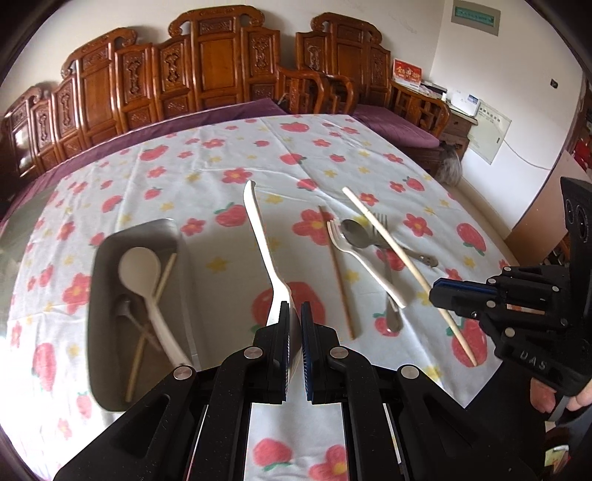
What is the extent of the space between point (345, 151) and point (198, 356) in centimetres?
50.1

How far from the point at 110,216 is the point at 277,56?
121.9 centimetres

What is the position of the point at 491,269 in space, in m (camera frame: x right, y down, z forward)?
(0.366, 0.034, 0.307)

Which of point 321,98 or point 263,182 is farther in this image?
point 321,98

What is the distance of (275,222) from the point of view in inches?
12.82

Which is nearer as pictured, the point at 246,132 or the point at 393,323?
the point at 393,323

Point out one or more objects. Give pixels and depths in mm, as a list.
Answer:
- metal spoon (355, 233): 311 mm
- metal tray (111, 333): 188 mm
- white fork (361, 259): 290 mm
- metal fork (387, 266): 292 mm
- brown chopstick (338, 275): 278 mm
- pale chopstick (138, 358): 184 mm

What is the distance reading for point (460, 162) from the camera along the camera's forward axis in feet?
4.566

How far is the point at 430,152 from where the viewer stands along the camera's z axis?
1.009 meters

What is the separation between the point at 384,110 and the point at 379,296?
1.406 m

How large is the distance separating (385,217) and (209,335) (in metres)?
0.312

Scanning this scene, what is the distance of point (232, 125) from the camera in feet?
1.820

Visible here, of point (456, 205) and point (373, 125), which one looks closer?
point (456, 205)

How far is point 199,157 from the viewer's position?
435 mm

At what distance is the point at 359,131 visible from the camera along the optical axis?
0.594m

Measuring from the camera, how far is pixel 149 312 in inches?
7.99

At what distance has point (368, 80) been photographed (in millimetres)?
1153

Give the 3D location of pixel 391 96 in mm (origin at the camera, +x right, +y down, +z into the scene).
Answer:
(673, -1091, 1220)
